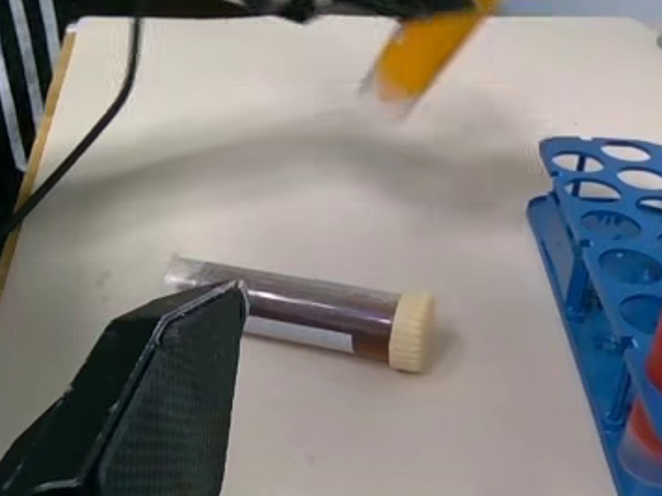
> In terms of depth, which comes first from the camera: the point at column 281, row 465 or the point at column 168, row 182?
The point at column 281, row 465.
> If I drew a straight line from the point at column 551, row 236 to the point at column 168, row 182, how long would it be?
8.6 inches.
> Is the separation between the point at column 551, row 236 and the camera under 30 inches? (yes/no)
Yes.
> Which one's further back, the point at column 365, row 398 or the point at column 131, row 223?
The point at column 131, row 223.
